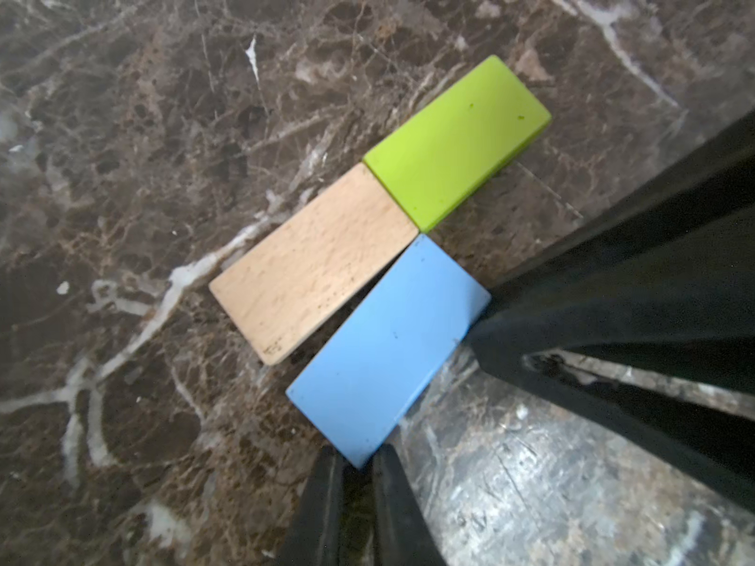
Query: How much distance separates the camera from the blue block seen at (367, 374)? Tell me briefly.
Result: The blue block seen at (367, 374) sits about 89 millimetres away.
Query: Estimate the gripper-frame move that brings the fingertips to the green block seen at (440, 156). Tell me briefly.
Result: About 27 millimetres to the right, 76 millimetres up and 46 millimetres forward.
Query: lateral delta fingertips to the bare wood block seen at (305, 270)
Tell me briefly.
Result: 15 millimetres to the left.
Query: In this camera frame, is the blue block seen at (367, 374) above or below where the gripper is pointing, i.e. should it move up or down? Tell me briefly.
Result: Up, in its own frame.
Query: Compute the distance along the gripper's forward axis from the finger tips to the bare wood block seen at (305, 270). Tell me briefly.
Result: 23 millimetres in the pointing direction.
